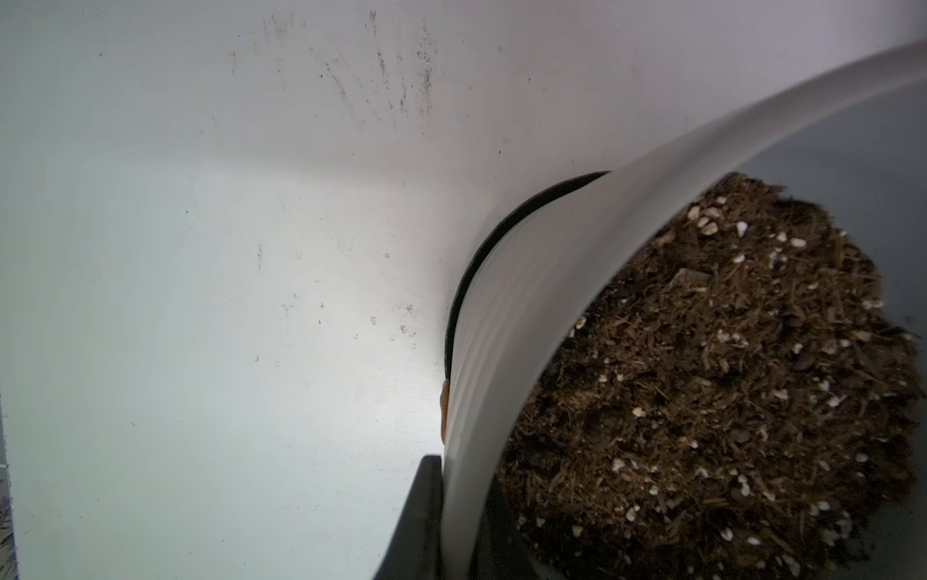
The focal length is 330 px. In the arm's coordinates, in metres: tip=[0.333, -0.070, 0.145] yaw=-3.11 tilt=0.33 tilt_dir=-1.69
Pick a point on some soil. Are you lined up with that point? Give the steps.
Soil: pixel (709, 448)
Spot straight below the gripper: (458, 469)
Error right in the picture ≈ 0.100 m
Error up in the picture ≈ -0.013 m (measured in the arm's xy plane; from this camera angle, the point appears above the landing spot)
Picture right, in the arm's axes = (cos(yaw), sin(yaw)) = (cos(-3.11), sin(-3.11)) = (-1.000, -0.032)
Picture up, in the arm's axes = (-sin(yaw), cos(yaw)) = (0.032, -1.000)
Move = error right × picture right + error up × picture up = 0.100 × (-1.000, -0.032) + (-0.013) × (0.032, -1.000) = (-0.100, 0.010) m
Target = tip + move = (0.333, -0.070) + (-0.100, 0.010) = (0.233, -0.060) m
Distance to move = √((-0.100)² + 0.010²) = 0.100 m
Lined up (within 0.02 m)? 0.100 ≥ 0.02, so no
